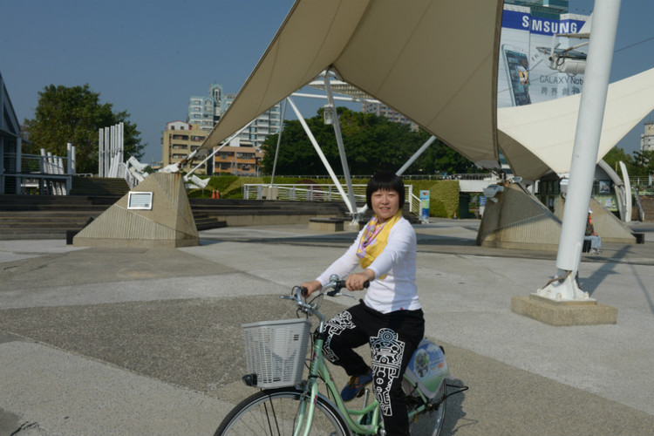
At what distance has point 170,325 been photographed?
5531mm

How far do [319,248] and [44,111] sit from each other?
175ft

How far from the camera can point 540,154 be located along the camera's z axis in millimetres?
21797

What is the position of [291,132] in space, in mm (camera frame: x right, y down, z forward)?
(-4903, -11924, 76250)

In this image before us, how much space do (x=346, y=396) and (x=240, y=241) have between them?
13.1 m

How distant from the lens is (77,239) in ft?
43.2

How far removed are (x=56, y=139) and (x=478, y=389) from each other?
60898 mm

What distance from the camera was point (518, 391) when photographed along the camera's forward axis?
3938mm

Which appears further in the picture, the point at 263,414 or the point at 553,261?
the point at 553,261

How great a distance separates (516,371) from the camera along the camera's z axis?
441cm

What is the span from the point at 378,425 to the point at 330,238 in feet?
50.2

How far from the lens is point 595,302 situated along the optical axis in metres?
6.14

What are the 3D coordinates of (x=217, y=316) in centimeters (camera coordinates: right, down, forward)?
(-119, 107, 595)

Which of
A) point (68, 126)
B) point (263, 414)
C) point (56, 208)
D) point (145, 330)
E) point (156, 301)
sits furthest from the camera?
point (68, 126)

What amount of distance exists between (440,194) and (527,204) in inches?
1160

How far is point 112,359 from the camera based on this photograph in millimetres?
4434

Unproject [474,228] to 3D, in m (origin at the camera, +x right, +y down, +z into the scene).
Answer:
(7.06, 0.52, 26.22)

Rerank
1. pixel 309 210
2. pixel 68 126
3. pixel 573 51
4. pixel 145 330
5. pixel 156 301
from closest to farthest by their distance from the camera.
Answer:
1. pixel 145 330
2. pixel 156 301
3. pixel 573 51
4. pixel 309 210
5. pixel 68 126

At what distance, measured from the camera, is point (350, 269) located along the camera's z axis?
2.90m

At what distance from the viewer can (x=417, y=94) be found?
14.5m

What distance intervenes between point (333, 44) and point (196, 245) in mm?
6054

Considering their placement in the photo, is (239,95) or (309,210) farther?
(309,210)

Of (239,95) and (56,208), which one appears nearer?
(239,95)
